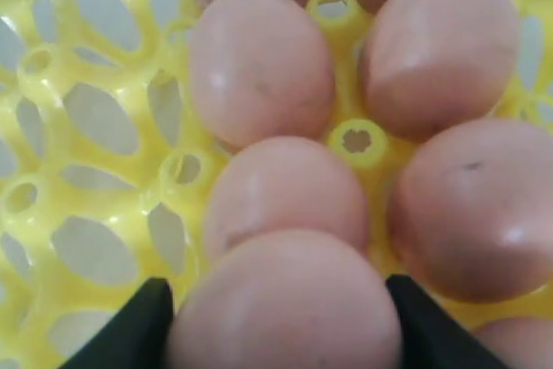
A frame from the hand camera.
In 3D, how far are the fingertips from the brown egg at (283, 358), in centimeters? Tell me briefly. Measured from the fingertips, the brown egg at (283, 358) is 3.5 cm away.
